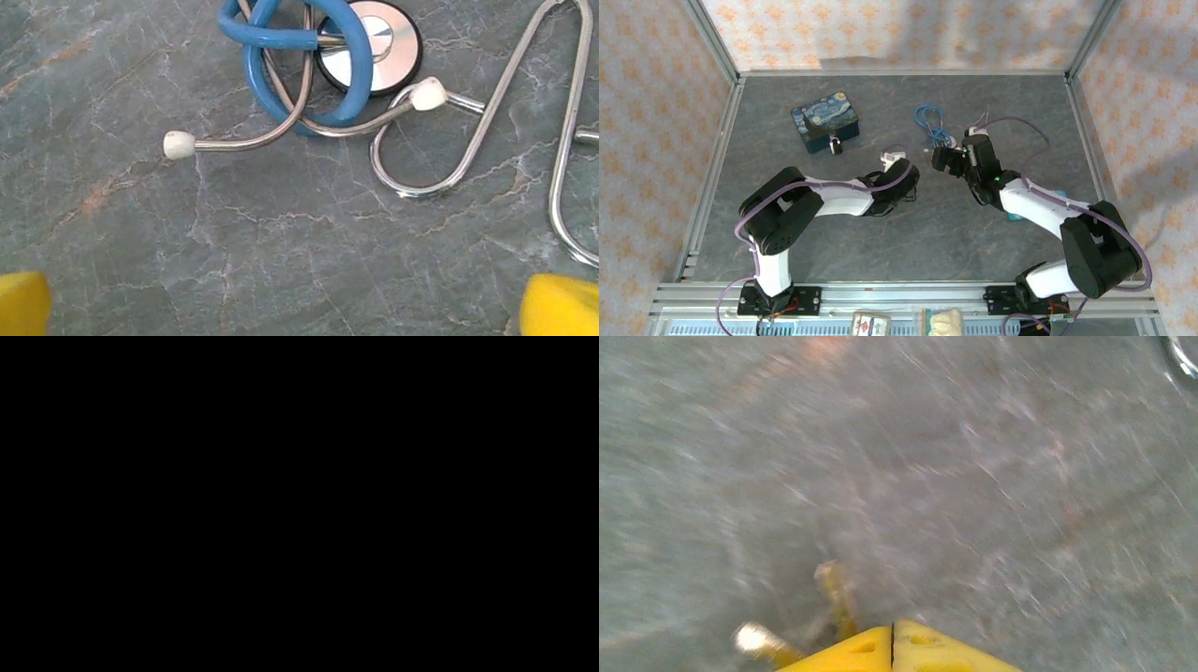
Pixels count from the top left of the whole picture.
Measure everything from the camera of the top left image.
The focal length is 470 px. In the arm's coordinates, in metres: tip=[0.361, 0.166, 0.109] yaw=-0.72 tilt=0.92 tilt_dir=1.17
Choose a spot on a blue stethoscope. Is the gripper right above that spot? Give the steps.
Blue stethoscope: at (292, 40)
Where the gripper would land: (381, 306)
Offset right in the picture ≈ -0.022 m
Offset up in the picture ≈ 0.101 m
Picture right, in the arm's axes = (cos(yaw), sin(yaw)) = (cos(-0.72), sin(-0.72)) = (0.752, -0.659)
Picture up, in the arm's axes = (-sin(yaw), cos(yaw)) = (0.659, 0.752)
Move = offset right × picture right + offset up × picture up = -0.022 × (0.752, -0.659) + 0.101 × (0.659, 0.752) = (0.050, 0.090) m
Goal = tip + move = (0.361, 0.166) + (0.050, 0.090) = (0.411, 0.256) m
Length of the move = √(0.050² + 0.090²) = 0.103 m
Lined up (within 0.02 m)? 0.103 ≥ 0.02, so no
